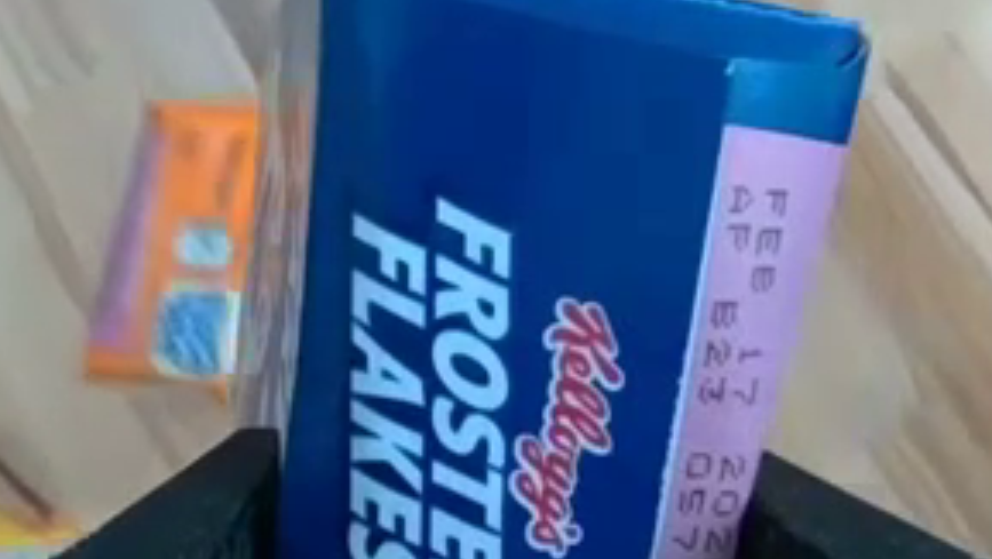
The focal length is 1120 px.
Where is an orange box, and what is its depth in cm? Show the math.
Position in the image: (169, 296)
Endpoints: (157, 379), (194, 104)
Apparent size = √((194 - 157)² + (379 - 104)²) = 277 px
Real size ≈ 6.7 cm
Distance from the camera = focal length × real size / apparent size = 1120 × 6.7 / 277 = 27.1 cm
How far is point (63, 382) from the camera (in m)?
0.40
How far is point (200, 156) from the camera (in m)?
0.27
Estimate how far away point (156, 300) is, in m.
0.26
